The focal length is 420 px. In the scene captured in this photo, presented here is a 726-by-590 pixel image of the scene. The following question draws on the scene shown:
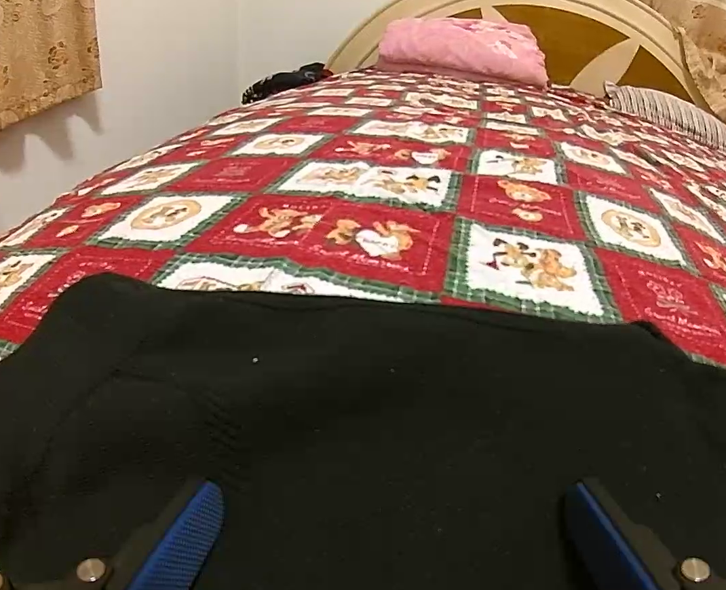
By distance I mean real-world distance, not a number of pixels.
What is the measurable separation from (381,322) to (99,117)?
1.506 metres

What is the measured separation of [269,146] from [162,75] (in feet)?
4.573

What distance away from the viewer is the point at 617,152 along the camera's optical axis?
494 millimetres

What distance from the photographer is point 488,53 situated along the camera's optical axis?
116.4cm

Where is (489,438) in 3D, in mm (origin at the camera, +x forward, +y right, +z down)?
(108, 35, 40)

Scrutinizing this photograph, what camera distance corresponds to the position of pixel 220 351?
13.5cm

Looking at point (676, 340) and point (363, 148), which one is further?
point (363, 148)

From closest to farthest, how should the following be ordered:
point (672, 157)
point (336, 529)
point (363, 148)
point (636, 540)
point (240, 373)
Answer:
point (636, 540)
point (336, 529)
point (240, 373)
point (363, 148)
point (672, 157)

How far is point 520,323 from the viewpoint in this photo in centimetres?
14.4

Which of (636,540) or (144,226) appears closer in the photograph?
(636,540)

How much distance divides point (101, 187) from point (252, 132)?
199mm

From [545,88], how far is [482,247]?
125.9 cm

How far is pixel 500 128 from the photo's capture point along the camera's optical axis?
1.665 ft

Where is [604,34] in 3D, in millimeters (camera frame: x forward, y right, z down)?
(1249, 934, -1124)

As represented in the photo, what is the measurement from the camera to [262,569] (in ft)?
0.266

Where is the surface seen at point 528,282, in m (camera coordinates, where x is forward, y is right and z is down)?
(0.206, 0.086, -0.009)

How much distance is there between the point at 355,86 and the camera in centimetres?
89.8

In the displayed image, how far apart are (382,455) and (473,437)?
0.026 meters

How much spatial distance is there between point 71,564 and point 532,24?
6.199 ft

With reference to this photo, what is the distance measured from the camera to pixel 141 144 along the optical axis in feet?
4.487

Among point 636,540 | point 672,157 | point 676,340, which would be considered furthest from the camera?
point 672,157

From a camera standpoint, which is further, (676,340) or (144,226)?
(144,226)

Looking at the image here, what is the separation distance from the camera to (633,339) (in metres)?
0.136
